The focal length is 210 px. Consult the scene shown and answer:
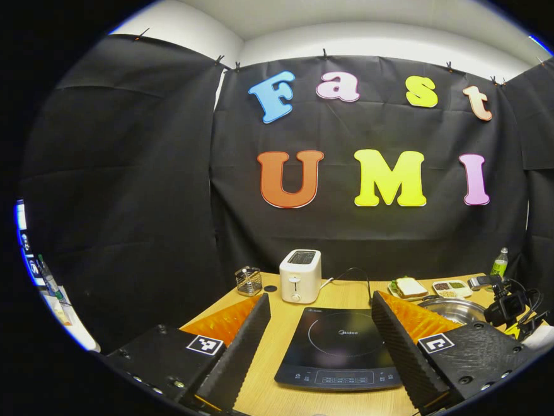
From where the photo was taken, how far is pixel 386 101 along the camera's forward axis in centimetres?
73.7

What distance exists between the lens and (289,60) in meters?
0.866

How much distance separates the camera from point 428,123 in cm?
67.5

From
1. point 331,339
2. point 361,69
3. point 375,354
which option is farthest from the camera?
point 361,69

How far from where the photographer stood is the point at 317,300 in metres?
0.629

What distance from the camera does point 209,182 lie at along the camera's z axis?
3.182ft

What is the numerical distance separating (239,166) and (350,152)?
0.531 m

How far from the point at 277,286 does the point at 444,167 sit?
952 millimetres

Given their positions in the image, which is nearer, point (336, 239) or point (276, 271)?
point (336, 239)

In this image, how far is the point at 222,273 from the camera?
40.22 inches

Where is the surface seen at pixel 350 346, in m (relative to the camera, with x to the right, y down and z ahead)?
(0.139, 0.350, 0.323)

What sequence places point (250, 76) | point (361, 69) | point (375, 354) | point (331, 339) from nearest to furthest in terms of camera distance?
point (375, 354), point (331, 339), point (361, 69), point (250, 76)

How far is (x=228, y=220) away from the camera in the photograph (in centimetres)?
100.2

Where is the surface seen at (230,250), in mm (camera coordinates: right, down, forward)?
(-250, 244, 1011)

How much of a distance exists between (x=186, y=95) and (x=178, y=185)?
0.500 meters

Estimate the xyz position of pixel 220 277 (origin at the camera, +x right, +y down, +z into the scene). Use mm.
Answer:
(-322, 418, 1012)

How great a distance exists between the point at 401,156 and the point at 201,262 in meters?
1.103

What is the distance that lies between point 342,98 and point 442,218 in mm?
802

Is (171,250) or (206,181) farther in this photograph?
(206,181)

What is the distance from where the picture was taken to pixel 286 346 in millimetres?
393

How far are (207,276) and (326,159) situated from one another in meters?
0.871

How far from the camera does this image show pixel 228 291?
1.043 meters

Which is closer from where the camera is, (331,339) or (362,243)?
(331,339)
